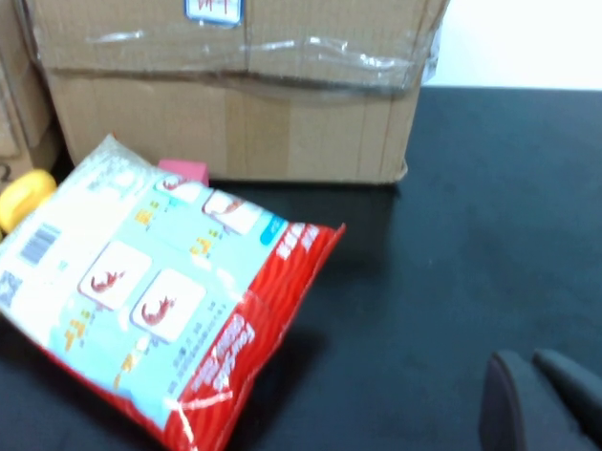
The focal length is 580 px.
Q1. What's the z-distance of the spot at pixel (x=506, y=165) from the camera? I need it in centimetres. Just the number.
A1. 57

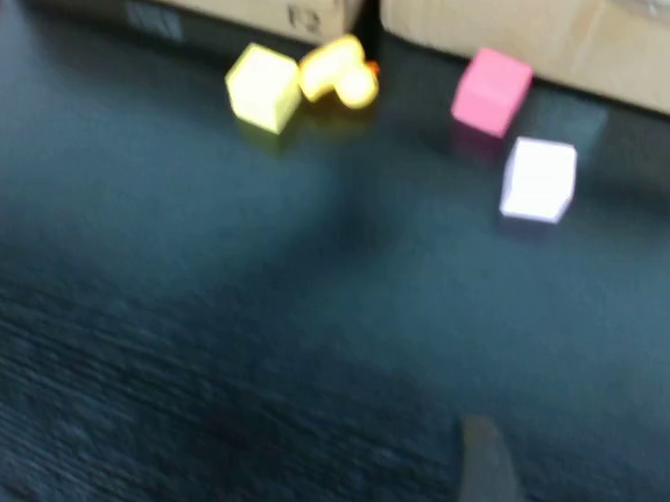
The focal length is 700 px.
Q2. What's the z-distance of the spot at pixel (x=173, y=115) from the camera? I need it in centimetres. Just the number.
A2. 51

